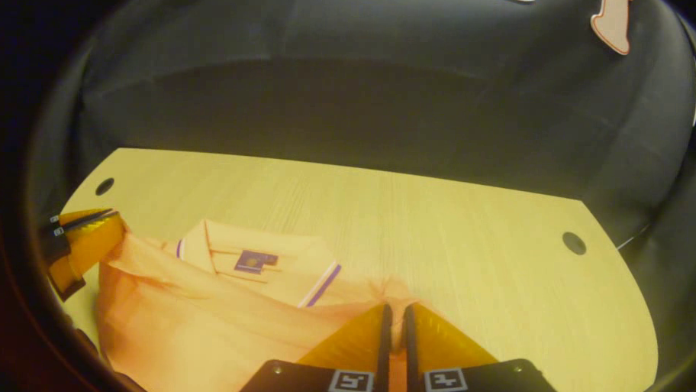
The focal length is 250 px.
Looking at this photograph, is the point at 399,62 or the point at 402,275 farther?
the point at 399,62

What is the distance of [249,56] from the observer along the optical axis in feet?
0.896

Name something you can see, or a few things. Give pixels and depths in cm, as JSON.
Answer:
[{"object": "collar", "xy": [265, 264], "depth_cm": 22.3}, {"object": "shirt", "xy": [204, 309], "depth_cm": 17.0}, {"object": "table", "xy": [456, 241], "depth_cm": 26.7}]

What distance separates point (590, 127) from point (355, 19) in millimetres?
453

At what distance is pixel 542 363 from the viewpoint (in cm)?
12.1

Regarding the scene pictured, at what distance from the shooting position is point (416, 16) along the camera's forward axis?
0.222m

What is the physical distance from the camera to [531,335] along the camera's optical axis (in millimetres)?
153

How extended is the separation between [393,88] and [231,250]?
294 mm

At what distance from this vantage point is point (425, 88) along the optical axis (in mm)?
287

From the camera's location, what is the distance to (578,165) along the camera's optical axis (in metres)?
0.318

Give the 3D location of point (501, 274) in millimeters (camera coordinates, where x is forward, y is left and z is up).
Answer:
(224, -169, -103)

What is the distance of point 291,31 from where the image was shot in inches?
9.86

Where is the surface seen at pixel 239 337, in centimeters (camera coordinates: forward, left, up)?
(15.6, 9.8, -12.8)

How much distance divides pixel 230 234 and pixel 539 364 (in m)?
0.353

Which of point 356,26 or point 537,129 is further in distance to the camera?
point 537,129

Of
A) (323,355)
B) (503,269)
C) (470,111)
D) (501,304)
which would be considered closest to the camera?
(323,355)

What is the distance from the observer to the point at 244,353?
0.143 metres

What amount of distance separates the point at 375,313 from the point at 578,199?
55.7 centimetres
